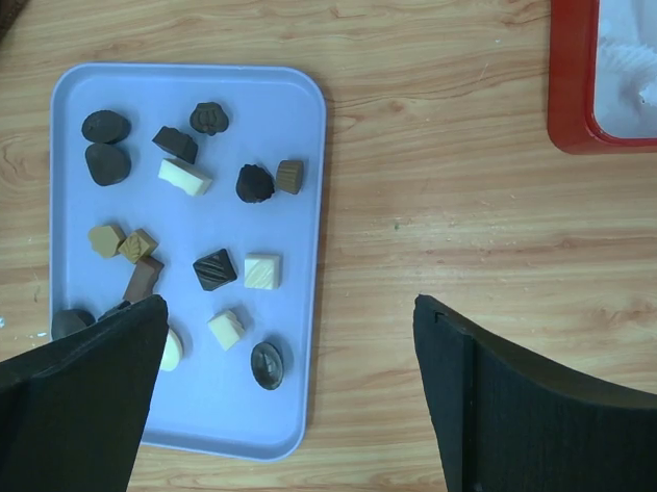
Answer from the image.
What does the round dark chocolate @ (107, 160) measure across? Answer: 34 millimeters.
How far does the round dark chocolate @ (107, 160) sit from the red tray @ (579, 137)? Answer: 331 millimeters.
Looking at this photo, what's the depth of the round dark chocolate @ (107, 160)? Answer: 344 millimeters.
